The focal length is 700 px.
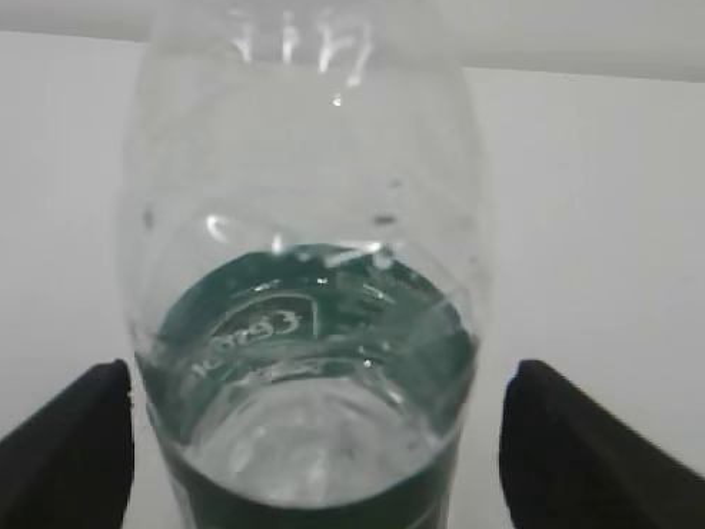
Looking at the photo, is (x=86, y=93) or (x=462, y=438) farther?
(x=86, y=93)

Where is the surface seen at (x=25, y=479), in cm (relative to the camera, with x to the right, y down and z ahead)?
(-3.8, 2.5, 8.1)

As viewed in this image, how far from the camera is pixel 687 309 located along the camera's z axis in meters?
0.254

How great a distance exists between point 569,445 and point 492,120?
0.897 ft

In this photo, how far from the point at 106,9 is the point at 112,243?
0.202 metres

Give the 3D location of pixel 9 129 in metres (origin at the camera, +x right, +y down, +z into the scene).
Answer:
(-0.163, -0.064, 0.327)

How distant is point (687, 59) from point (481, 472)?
0.289m

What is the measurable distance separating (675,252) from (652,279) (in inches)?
0.83

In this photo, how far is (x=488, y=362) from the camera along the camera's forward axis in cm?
23.2

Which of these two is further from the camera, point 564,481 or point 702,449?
point 702,449

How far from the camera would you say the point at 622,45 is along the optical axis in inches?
15.13

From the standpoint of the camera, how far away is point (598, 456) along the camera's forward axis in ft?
0.286

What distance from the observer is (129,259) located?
27.1cm

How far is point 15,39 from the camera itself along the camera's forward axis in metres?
0.397

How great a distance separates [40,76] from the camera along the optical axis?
366mm

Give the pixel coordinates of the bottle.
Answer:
(302,296)

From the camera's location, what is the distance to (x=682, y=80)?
40.0cm

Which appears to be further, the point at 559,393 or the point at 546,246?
the point at 546,246
